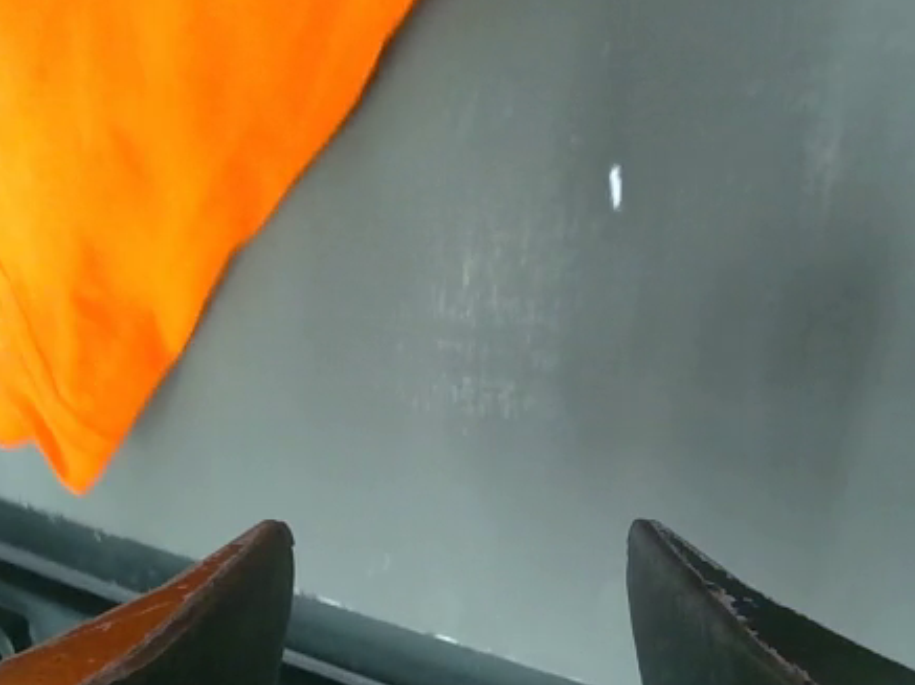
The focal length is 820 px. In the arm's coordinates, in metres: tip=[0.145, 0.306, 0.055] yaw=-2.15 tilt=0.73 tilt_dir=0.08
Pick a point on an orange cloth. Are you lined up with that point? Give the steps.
Orange cloth: at (68, 105)
Spot straight below the gripper: (553, 464)
Offset right in the picture ≈ -0.128 m
Offset up in the picture ≈ 0.077 m
Picture right, in the arm's axes = (cos(yaw), sin(yaw)) = (cos(-2.15), sin(-2.15)) = (-0.547, -0.837)
Picture up, in the arm's axes = (-sin(yaw), cos(yaw)) = (0.837, -0.547)
Move = offset right · picture right + offset up · picture up = -0.128 · (-0.547, -0.837) + 0.077 · (0.837, -0.547) = (0.134, 0.065) m
New position = tip + move = (0.145, 0.306) + (0.134, 0.065) = (0.279, 0.371) m
Distance to move = √(0.134² + 0.065²) = 0.149 m
Lined up (within 0.02 m)? 0.149 ≥ 0.02, so no
